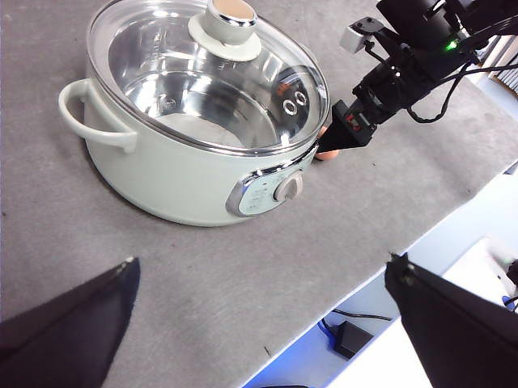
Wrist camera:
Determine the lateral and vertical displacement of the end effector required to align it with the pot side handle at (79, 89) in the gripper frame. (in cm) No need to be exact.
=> Shift 15 centimetres left and 5 centimetres up.
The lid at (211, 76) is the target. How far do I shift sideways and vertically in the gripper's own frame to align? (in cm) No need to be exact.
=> Move 7 centimetres left and 5 centimetres up.
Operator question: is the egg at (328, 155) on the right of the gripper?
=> Yep
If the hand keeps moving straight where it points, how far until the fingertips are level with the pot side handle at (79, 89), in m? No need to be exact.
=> The pot side handle at (79, 89): 0.20 metres.
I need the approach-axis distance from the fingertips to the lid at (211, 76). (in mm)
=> About 356 millimetres along the axis.
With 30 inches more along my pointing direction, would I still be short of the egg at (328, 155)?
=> Nope
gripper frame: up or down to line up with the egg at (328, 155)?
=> It's down in the gripper's frame.
